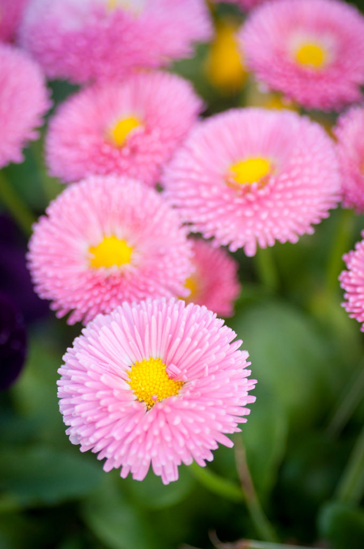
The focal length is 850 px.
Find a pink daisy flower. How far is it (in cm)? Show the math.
Position in the image: (155, 388)
Edge pixels: (61, 409), (249, 363)
Apparent size = sqrt((249 - 61)^2 + (409 - 363)^2) = 194 px
True size: about 3.6 cm
Distance = focal length * true size / apparent size = 850 * 3.6 / 194 = 15.8 cm
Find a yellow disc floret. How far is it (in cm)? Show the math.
Position in the image: (152, 381)
Edge pixels: (130, 368), (177, 394)
Apparent size = sqrt((177 - 130)^2 + (394 - 368)^2) = 54 px
True size: about 1.0 cm
Distance = focal length * true size / apparent size = 850 * 1.0 / 54 = 15.7 cm
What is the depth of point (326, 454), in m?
0.230
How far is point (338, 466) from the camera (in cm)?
23.0
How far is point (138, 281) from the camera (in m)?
0.184
